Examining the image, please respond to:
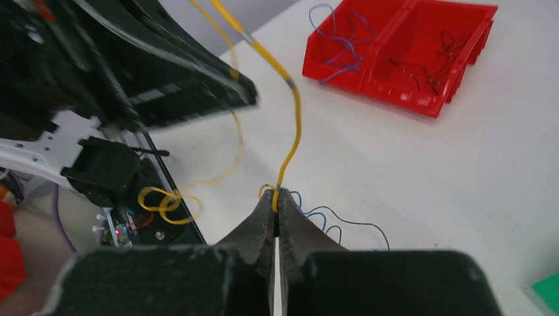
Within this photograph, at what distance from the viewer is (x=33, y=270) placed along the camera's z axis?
1.637 ft

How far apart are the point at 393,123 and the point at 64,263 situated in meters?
0.601

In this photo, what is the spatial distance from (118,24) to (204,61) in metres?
0.050

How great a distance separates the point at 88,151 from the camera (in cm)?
39.0

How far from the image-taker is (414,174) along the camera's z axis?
0.390 metres

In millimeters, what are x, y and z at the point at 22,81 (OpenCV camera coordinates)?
(-203, -62, 222)

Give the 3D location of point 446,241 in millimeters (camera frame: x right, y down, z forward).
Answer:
(198, 96, 336)

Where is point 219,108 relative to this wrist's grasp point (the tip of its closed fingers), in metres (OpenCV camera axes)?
(-0.037, -0.051, 0.031)

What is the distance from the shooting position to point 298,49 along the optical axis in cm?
61.2

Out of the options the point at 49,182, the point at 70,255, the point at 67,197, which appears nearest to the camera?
the point at 70,255

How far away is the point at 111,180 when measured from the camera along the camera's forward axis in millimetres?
392

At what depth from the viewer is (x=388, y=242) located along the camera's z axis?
1.161 feet

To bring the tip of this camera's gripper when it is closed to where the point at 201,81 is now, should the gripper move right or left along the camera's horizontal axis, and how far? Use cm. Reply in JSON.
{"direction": "left", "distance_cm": 4.6}

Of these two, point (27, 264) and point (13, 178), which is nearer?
point (27, 264)

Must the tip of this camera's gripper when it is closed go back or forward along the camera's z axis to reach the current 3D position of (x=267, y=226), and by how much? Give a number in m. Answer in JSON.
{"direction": "back", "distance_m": 0.055}

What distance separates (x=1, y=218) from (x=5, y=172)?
0.361ft

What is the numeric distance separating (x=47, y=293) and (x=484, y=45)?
797 mm

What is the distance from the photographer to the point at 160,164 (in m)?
0.546

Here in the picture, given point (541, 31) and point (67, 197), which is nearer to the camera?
point (541, 31)

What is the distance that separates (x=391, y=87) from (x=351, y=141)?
9.9cm

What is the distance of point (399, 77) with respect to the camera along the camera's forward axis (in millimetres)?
481

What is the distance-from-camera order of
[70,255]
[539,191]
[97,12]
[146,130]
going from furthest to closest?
1. [70,255]
2. [539,191]
3. [146,130]
4. [97,12]

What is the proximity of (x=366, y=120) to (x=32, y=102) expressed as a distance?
0.416m

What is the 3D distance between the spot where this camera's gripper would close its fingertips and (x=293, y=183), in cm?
29.1

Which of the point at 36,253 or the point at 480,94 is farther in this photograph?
the point at 36,253

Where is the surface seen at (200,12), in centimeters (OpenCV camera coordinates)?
(-18.1, -33.9, 64.6)

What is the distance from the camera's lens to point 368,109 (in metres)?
0.472
